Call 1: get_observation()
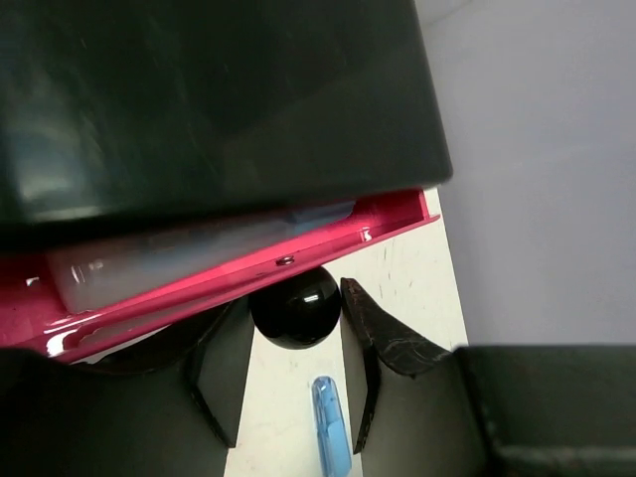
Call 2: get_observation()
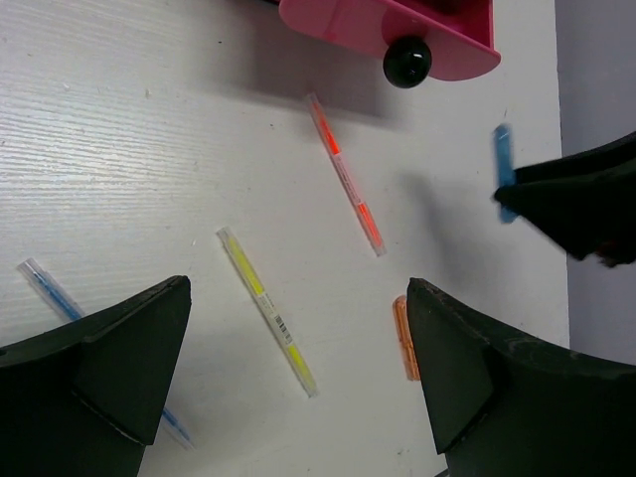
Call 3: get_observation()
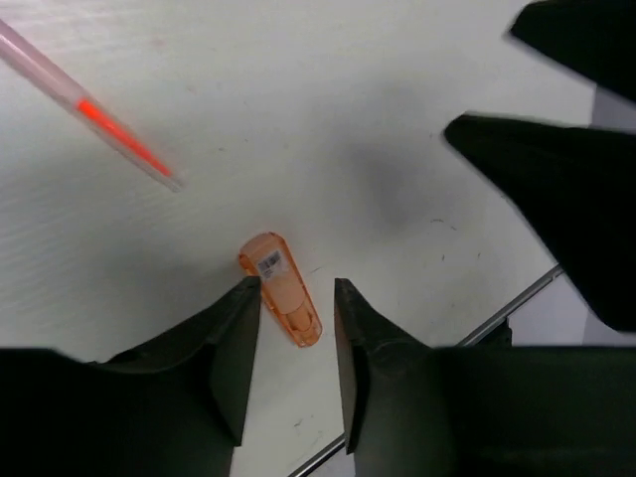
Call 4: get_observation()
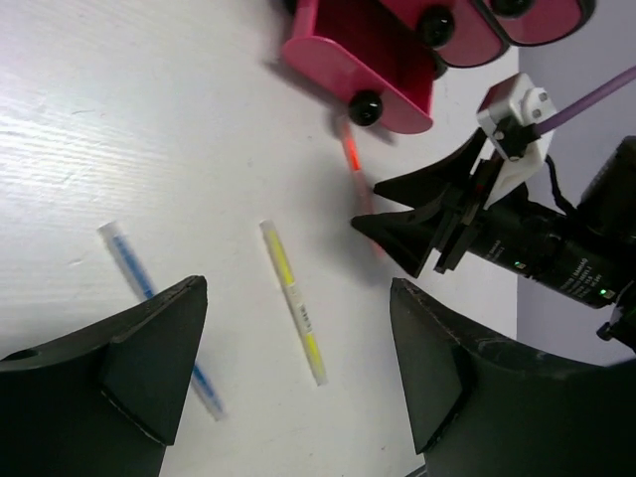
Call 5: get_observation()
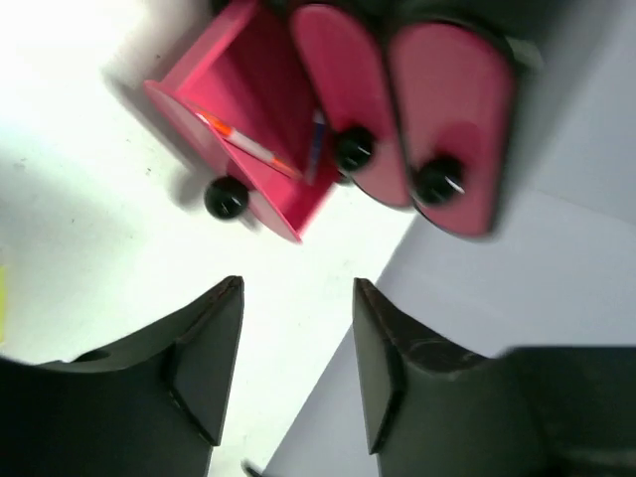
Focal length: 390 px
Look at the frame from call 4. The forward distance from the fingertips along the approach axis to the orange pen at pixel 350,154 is 218 millimetres.
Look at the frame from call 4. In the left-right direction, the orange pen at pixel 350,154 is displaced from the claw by 42 millimetres right.
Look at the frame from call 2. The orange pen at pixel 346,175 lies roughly 200 millimetres from the fingertips.
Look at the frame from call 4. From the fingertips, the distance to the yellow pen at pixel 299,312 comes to 174 millimetres.
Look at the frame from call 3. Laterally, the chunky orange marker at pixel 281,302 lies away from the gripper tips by 12 millimetres left.
